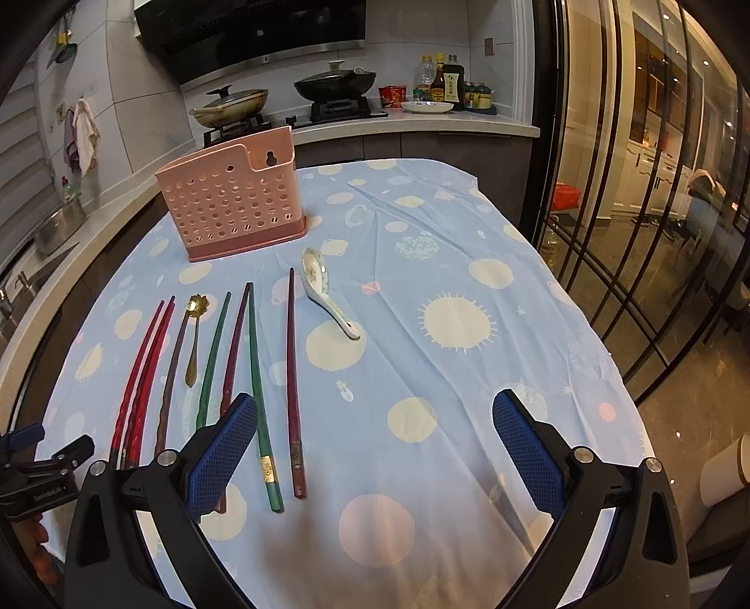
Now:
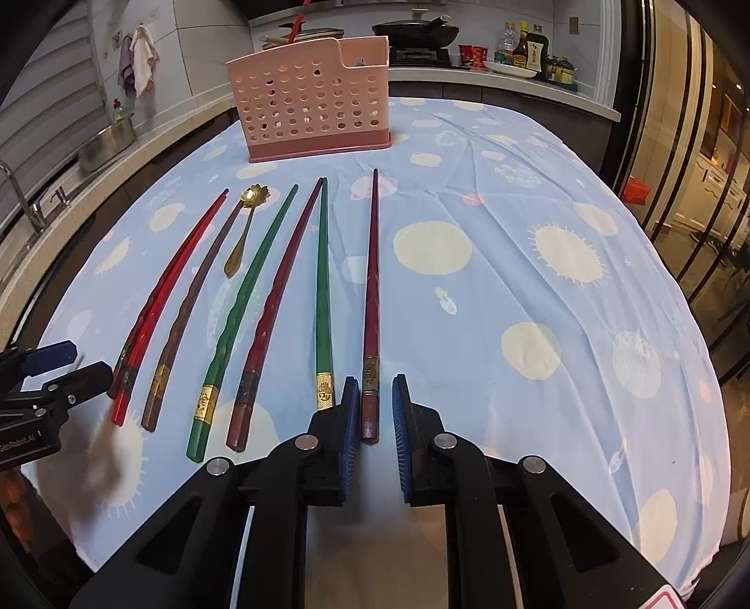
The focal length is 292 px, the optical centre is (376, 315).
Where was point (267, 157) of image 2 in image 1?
[203, 257]
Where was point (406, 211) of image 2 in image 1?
[315, 311]
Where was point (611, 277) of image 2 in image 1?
[497, 334]
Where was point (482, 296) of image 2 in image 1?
[372, 382]
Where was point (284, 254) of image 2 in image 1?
[227, 365]
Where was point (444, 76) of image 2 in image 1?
[362, 129]
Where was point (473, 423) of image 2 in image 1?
[366, 478]
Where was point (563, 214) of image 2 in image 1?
[456, 280]
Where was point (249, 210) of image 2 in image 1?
[195, 319]
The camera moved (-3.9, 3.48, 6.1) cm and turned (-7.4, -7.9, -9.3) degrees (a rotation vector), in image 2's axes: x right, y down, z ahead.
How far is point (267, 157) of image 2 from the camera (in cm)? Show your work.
Same point in image 1: (203, 257)
Lens distortion: too large to triangulate
Estimated depth ≈ 30.9 cm
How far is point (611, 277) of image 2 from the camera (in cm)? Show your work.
Same point in image 1: (497, 334)
Lens distortion: too large to triangulate
Estimated depth ≈ 16.4 cm
